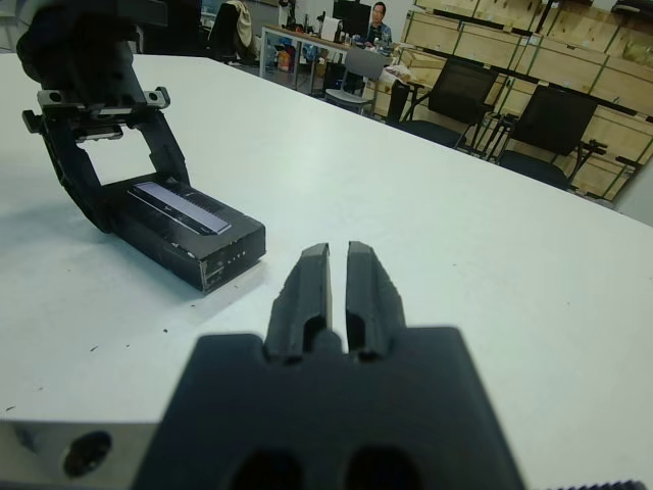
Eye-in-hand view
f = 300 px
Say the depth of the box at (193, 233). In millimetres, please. Approximately 192 mm
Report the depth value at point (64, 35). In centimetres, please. Approximately 17 cm
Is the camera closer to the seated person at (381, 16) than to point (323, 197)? No
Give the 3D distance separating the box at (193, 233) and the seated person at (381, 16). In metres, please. Approximately 3.95 m
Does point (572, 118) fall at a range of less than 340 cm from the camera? Yes
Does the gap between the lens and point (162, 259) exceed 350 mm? No
